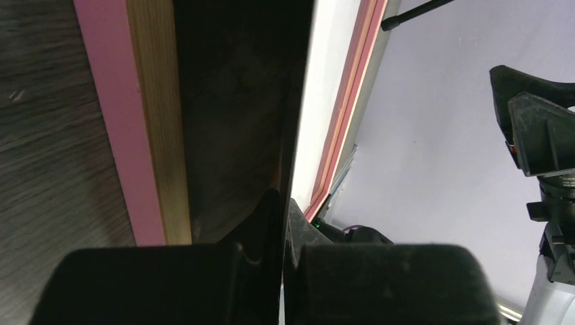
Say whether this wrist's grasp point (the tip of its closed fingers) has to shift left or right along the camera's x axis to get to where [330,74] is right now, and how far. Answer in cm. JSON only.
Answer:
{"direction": "right", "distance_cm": 4.9}

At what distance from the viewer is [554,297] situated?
0.39 m

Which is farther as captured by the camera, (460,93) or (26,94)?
(460,93)

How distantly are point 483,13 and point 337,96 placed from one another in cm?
37.7

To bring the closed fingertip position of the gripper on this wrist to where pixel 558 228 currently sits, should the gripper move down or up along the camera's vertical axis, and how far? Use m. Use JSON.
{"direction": "down", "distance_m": 0.061}

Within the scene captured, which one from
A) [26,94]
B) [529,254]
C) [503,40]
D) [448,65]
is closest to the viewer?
[26,94]

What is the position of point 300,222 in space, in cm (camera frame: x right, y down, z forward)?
(0.5, 2.0, 10.0)

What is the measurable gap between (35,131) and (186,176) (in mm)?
49

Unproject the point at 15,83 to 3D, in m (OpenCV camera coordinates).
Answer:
(-0.068, -0.020, 0.073)

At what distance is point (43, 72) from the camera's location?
77 millimetres

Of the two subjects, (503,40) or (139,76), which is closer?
(139,76)

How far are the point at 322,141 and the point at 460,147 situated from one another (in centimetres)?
43.7

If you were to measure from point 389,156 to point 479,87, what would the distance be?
246mm

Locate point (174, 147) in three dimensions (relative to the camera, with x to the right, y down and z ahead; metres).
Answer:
(-0.040, -0.005, 0.104)

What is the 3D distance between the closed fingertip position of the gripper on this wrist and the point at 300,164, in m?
0.19

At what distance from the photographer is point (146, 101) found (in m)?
0.09

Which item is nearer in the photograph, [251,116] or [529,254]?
[251,116]

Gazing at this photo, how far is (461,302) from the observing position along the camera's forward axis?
0.098 ft

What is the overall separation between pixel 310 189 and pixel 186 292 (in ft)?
1.27

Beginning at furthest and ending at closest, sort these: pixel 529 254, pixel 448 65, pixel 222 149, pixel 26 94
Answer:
pixel 529 254 > pixel 448 65 > pixel 222 149 > pixel 26 94

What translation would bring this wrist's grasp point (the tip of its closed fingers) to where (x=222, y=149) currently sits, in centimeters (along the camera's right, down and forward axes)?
(-2.5, -2.4, -2.4)

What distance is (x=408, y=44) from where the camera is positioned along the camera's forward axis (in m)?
0.60

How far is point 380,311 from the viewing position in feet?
0.10

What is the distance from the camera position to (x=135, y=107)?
86 millimetres

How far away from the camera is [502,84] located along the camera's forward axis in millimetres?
314

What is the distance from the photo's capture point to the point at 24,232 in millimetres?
88

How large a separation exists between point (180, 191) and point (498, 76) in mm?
346
